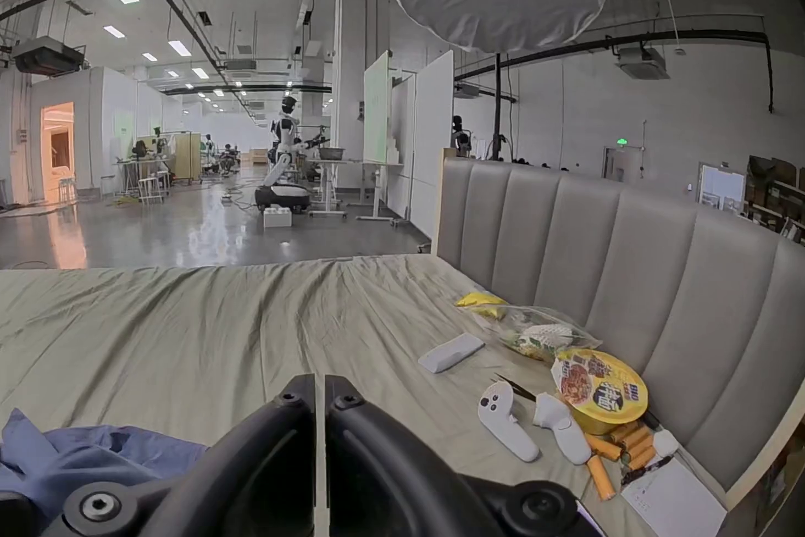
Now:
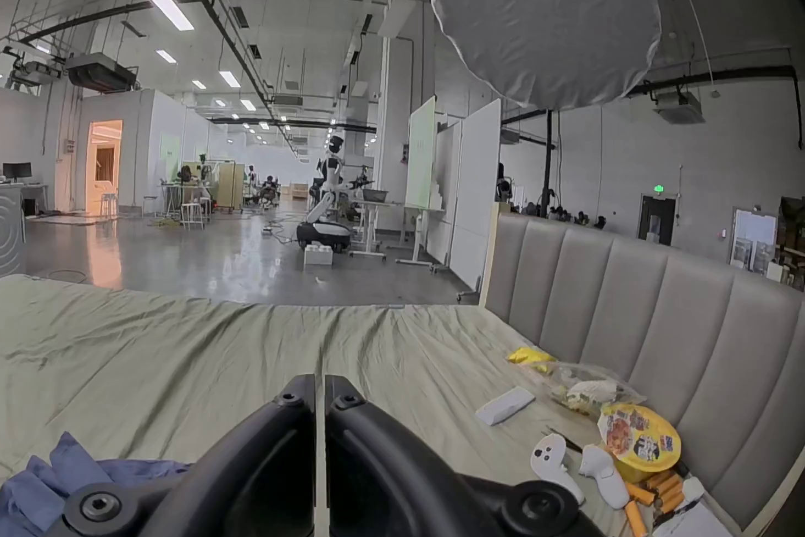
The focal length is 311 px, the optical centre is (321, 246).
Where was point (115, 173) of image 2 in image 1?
[71, 157]
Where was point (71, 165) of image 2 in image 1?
[25, 155]
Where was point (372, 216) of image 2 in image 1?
[330, 175]
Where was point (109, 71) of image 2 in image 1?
[56, 53]
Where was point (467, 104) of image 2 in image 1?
[424, 59]
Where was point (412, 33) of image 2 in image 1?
out of view
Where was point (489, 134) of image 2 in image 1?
[442, 86]
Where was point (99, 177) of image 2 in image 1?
[56, 163]
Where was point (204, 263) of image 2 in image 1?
[167, 236]
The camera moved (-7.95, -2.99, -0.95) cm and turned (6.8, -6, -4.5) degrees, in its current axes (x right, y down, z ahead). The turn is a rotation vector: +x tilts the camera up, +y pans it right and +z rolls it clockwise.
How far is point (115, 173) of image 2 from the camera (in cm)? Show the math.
Match in image 1: (71, 157)
Lens distortion: too large to triangulate
Depth by eye ≈ 629.5 cm
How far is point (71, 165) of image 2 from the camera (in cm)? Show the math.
Match in image 1: (25, 155)
Lens distortion: too large to triangulate
Depth by eye ≈ 572.7 cm
